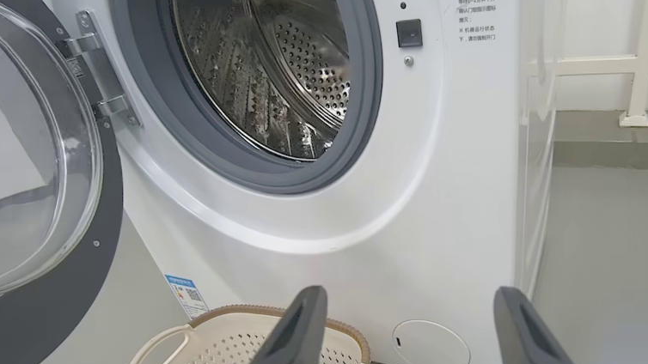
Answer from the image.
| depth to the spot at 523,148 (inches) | 14 |
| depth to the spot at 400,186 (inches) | 17 |
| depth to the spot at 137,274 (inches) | 40 |
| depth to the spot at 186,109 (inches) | 22 |
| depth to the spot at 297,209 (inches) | 21 |
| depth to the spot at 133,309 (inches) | 35 |
